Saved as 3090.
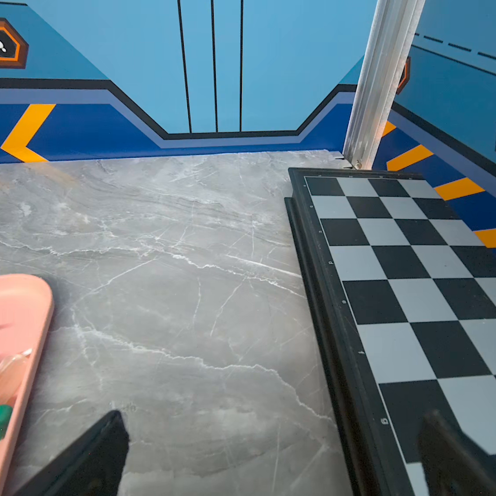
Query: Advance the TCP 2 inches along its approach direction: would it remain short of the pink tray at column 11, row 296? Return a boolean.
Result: true
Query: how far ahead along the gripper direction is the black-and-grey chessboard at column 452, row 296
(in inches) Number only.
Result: 4.6
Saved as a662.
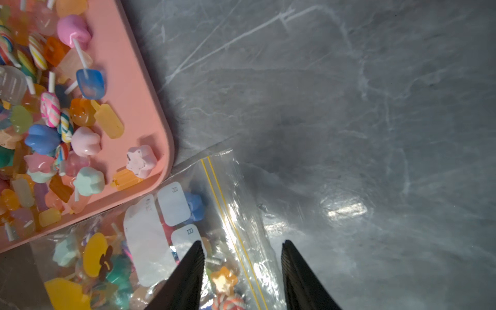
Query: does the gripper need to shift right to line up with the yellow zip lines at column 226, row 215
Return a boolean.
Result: false
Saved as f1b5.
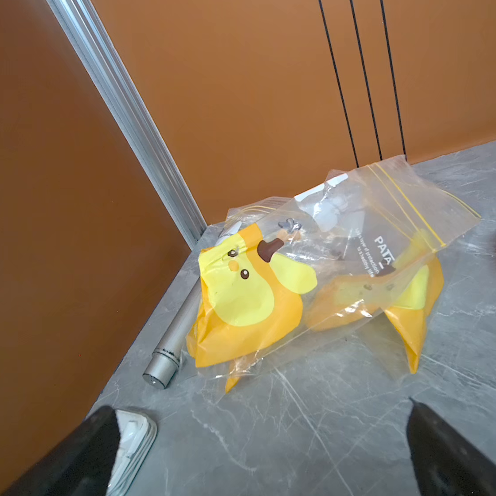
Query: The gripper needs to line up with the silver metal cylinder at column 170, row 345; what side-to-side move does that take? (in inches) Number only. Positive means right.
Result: -3.7
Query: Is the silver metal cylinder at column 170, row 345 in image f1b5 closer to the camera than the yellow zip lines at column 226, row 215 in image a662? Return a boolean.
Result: false
